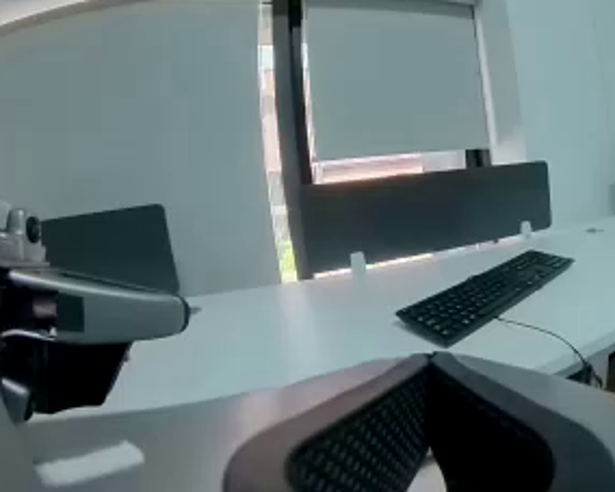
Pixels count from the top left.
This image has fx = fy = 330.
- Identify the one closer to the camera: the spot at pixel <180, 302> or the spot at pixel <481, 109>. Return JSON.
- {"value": "spot at pixel <180, 302>"}
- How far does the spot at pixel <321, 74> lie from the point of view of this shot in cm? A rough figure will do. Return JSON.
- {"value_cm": 104}
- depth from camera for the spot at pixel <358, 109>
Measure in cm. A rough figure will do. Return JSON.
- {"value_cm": 106}
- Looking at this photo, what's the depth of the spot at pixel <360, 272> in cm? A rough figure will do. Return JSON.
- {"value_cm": 88}
